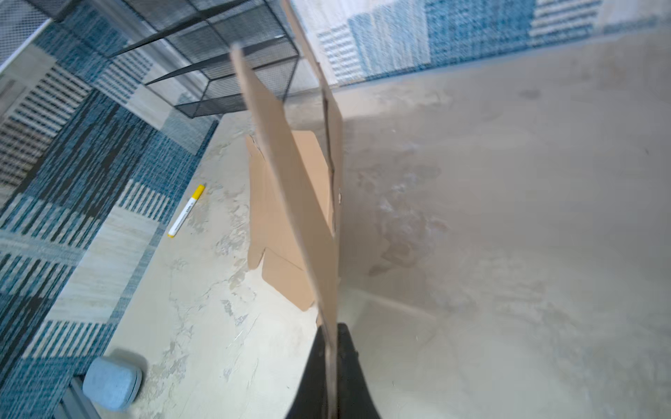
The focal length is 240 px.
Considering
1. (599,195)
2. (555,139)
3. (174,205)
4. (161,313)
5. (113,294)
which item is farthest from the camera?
(174,205)

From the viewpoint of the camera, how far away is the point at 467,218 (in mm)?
302

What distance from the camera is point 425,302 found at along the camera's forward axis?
0.935ft

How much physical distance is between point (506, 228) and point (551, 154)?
0.105 m

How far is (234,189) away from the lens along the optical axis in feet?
1.818

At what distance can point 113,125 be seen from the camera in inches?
22.54

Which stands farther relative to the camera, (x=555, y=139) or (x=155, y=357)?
(x=155, y=357)

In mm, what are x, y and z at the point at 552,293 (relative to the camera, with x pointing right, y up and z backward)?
(224, -82, -238)

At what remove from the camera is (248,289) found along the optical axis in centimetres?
41.6

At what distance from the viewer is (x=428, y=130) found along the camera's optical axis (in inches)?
14.94

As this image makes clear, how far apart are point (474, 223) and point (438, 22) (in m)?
0.312

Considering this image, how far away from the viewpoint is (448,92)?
0.390 metres

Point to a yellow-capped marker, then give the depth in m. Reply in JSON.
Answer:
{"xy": [186, 210], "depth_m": 0.594}

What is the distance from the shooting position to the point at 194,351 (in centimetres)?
41.7

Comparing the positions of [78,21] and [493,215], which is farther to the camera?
[78,21]

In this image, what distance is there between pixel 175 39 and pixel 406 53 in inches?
21.36

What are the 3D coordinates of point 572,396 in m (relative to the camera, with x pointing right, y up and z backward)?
(0.212, -0.156, -0.207)

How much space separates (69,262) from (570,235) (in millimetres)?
896

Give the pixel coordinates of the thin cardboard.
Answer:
(289, 181)
